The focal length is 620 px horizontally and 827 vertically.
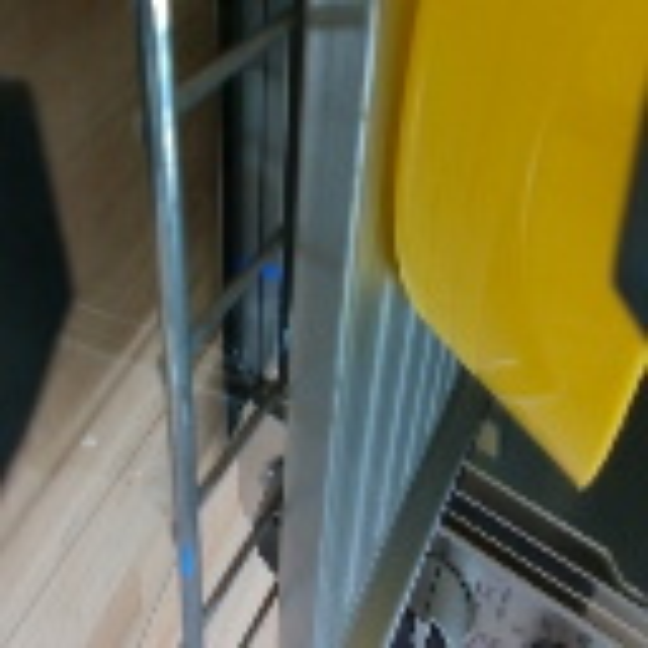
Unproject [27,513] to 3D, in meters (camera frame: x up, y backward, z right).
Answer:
(-0.044, -0.192, -0.090)

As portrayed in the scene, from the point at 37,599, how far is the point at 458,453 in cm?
16.1

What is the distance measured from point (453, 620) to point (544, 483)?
5.9 cm

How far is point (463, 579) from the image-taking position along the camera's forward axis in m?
0.274

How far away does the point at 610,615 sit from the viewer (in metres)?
0.251

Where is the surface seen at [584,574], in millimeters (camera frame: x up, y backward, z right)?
(-76, -255, 105)

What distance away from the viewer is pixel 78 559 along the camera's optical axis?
0.222 m

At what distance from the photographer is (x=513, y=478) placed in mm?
272

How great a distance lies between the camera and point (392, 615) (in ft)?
0.714

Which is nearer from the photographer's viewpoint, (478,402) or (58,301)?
(58,301)

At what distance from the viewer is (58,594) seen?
0.709ft

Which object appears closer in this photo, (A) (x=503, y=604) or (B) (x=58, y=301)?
(B) (x=58, y=301)

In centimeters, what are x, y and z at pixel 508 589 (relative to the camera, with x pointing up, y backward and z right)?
(-8.4, -26.5, 7.7)

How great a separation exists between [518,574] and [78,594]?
17.2cm

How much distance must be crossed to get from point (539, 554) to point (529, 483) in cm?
2.3

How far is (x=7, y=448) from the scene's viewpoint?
178 millimetres

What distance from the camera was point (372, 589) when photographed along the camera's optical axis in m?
0.219

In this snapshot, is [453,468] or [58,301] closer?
[58,301]

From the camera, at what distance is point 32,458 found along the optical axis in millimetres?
189

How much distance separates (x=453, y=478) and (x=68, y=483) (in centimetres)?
14.4

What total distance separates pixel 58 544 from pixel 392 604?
11.4 cm
